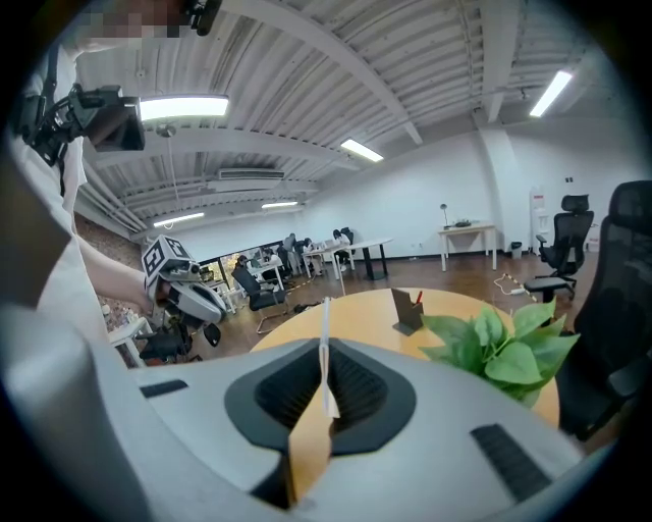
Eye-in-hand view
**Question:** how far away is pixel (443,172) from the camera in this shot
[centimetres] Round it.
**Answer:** 259

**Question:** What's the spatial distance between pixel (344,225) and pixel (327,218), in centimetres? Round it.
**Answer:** 78

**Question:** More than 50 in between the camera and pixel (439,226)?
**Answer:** yes

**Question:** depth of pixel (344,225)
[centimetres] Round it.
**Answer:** 491

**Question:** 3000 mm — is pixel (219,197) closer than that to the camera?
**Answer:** no

